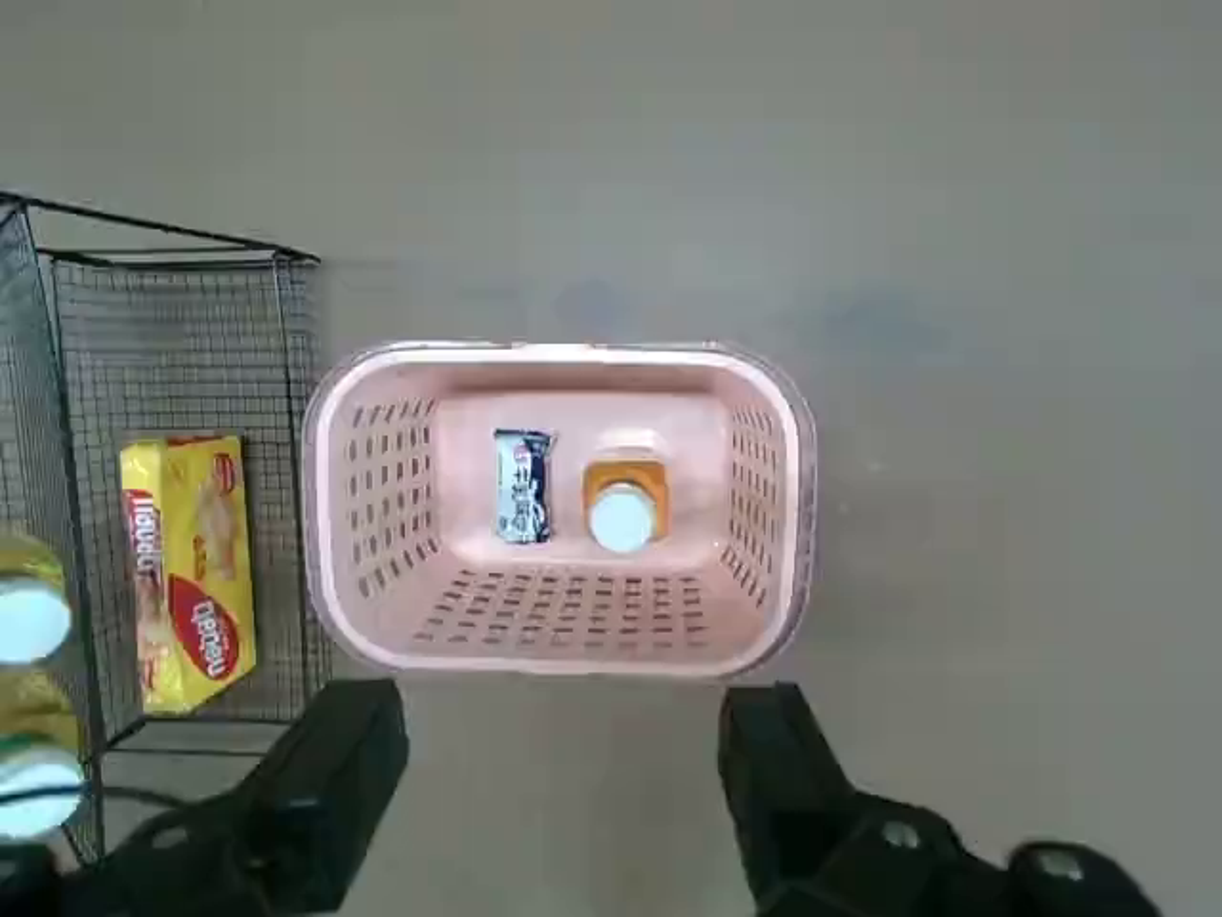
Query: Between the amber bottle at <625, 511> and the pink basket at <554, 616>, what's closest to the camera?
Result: amber bottle
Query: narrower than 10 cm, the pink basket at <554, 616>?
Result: No
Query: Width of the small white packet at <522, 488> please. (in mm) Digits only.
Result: 39
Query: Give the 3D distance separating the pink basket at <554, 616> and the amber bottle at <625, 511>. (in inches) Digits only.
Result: 4.9
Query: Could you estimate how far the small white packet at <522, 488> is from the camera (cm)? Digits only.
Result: 58.1
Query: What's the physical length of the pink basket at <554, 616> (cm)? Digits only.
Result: 30.0
